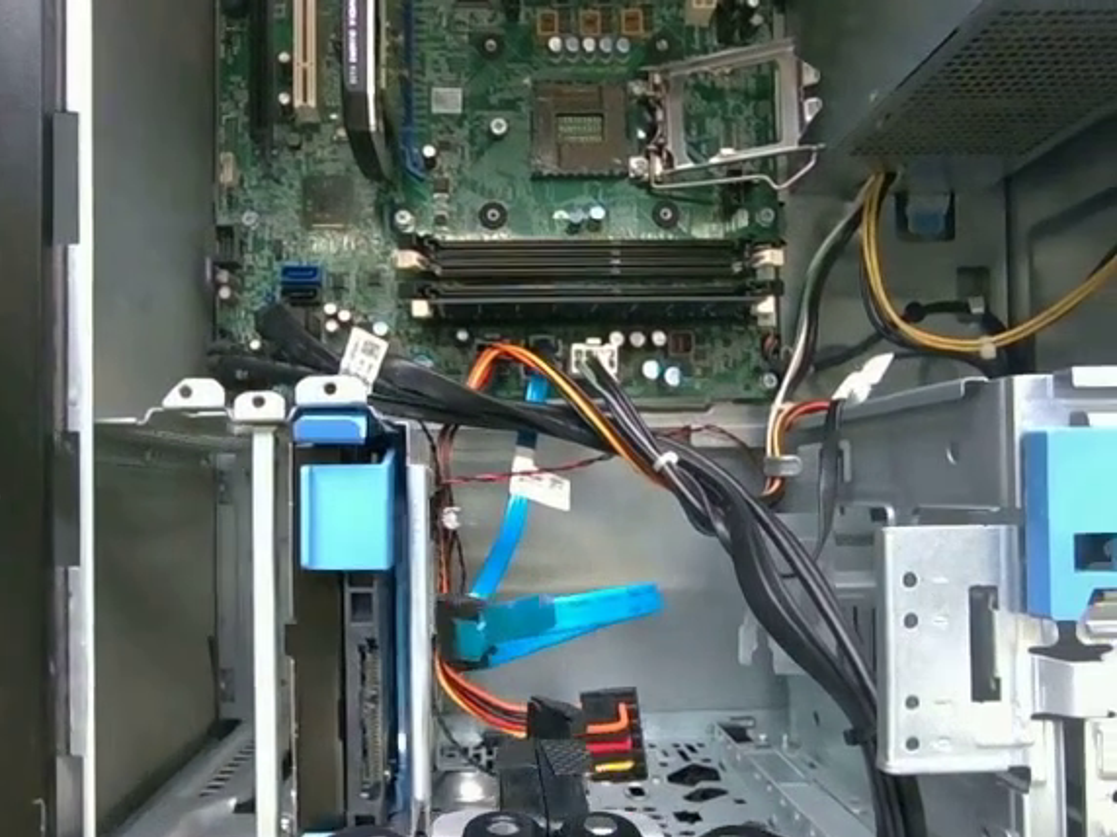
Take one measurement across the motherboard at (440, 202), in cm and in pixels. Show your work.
Actual size ≈ 24.2 cm
Opposite edges: (217, 202), (778, 202)
Apparent size = 778 - 217 = 561 px
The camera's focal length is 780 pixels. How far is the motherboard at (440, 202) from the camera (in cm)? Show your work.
Distance from the camera = focal length · actual size / apparent size = 780 · 24.2 / 561 = 33.6 cm
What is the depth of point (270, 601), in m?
0.194
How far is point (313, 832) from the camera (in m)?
0.191
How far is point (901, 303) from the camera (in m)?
0.345
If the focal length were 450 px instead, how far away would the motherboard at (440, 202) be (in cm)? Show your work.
Distance from the camera = focal length · actual size / apparent size = 450 · 24.2 / 561 = 19.4 cm
